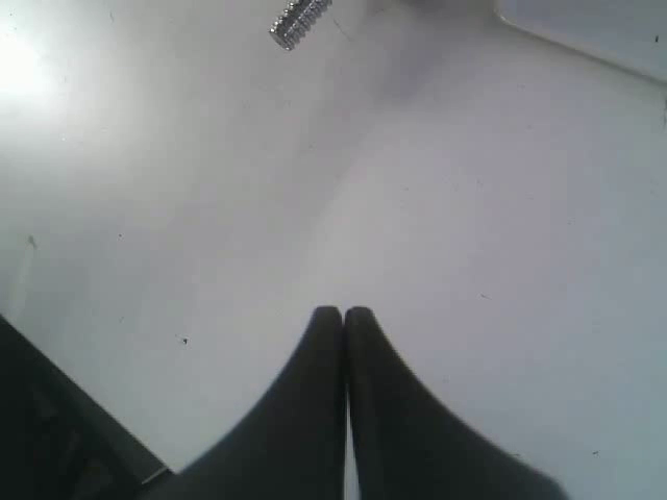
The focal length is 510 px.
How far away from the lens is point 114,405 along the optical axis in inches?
15.94

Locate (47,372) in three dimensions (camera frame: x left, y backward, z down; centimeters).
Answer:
(25.1, -45.6, 12.9)

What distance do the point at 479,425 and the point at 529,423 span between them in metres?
0.03

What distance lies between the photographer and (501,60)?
383mm

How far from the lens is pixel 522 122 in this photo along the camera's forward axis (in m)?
0.36

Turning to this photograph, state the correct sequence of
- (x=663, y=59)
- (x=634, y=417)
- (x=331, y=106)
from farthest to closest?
(x=331, y=106)
(x=663, y=59)
(x=634, y=417)

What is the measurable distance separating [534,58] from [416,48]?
90mm

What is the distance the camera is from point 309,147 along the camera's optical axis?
0.41 meters

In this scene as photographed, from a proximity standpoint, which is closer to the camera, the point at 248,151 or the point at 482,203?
the point at 482,203

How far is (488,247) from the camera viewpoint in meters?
0.34

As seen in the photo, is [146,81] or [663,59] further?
[146,81]

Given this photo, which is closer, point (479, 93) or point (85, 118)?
point (479, 93)

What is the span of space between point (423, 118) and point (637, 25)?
0.16 meters

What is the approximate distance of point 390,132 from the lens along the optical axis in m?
0.39

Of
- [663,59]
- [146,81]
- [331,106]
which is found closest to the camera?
[663,59]

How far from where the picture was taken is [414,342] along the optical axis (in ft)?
1.09

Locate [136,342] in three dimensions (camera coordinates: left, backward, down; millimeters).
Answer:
(158, -415, 93)

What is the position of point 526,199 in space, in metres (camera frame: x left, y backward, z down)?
(-0.128, -0.341, -0.017)

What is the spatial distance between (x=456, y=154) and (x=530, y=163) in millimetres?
50

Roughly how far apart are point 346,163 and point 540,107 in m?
0.14

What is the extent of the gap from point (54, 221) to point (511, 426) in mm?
429

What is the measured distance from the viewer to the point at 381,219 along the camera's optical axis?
1.216ft

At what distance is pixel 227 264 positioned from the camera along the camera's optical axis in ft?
1.33
